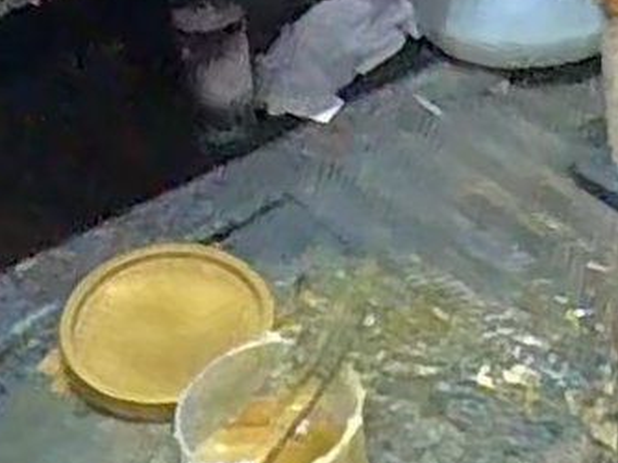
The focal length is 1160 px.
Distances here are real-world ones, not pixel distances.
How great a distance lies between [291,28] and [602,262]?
276mm

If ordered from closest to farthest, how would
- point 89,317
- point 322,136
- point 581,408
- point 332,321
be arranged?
point 332,321
point 581,408
point 89,317
point 322,136

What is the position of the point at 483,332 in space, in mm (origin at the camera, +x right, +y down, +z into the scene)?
(82, 47, 547)

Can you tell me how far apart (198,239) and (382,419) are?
144 mm

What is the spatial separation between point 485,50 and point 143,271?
10.50 inches

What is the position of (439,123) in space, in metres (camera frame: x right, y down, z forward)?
(0.076, -0.063, 0.674)

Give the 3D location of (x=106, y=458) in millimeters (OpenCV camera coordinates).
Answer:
(-84, 94, 507)

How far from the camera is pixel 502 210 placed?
60.7cm

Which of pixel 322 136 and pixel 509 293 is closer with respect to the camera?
pixel 509 293

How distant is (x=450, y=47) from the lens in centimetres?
72.1

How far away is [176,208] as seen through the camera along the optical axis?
24.31 inches

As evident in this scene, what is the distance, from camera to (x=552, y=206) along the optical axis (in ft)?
1.993

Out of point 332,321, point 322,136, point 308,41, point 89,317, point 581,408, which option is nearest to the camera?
point 332,321

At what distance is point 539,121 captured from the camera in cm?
67.7

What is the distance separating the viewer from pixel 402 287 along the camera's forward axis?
0.576 m

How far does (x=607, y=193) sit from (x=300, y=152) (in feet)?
0.558

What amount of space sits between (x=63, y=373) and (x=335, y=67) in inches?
10.85

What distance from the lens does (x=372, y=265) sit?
0.586m

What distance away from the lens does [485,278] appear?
573mm

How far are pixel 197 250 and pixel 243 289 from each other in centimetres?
3.3

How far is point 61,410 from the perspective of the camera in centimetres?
52.6
